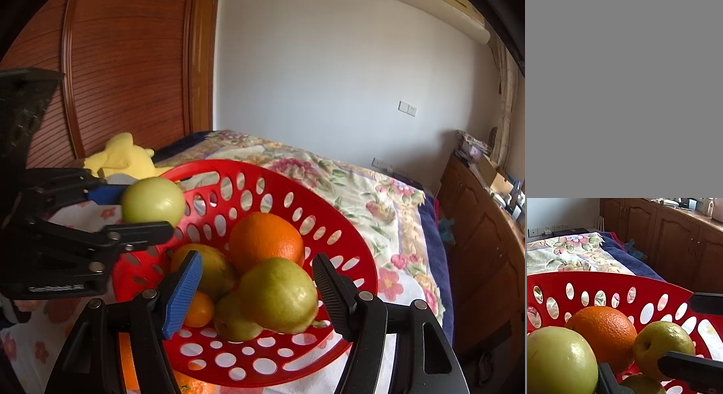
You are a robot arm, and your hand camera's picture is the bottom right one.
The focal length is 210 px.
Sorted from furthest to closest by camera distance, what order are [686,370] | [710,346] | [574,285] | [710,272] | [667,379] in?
[710,272], [710,346], [574,285], [667,379], [686,370]

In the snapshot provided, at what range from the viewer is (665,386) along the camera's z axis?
21.7 cm

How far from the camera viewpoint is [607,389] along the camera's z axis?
0.093 m

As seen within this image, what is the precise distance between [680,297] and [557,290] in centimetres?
14.7

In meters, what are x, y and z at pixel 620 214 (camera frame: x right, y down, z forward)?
(-0.008, -0.738, 1.858)

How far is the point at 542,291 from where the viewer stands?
0.234 m

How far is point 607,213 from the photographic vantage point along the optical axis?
6.572 feet

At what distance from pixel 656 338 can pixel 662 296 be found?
0.093 meters

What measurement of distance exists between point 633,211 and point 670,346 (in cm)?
171.3

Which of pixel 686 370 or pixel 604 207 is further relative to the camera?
pixel 604 207

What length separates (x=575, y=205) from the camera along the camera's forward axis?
6.204 ft

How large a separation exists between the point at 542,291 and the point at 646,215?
1.548 metres

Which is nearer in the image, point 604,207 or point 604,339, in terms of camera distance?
point 604,339

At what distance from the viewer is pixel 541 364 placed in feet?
0.282

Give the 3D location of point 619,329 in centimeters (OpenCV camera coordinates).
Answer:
(-0.5, 3.1, 20.2)

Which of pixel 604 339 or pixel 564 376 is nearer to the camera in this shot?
pixel 564 376

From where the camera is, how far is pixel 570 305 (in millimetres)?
257

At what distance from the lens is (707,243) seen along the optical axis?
50.01 inches

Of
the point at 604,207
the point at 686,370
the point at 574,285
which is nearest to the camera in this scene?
the point at 686,370

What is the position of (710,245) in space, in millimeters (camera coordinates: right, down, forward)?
(562, -314, 1259)

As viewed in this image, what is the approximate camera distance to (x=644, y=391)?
17.9 cm

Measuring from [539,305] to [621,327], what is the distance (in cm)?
9.9
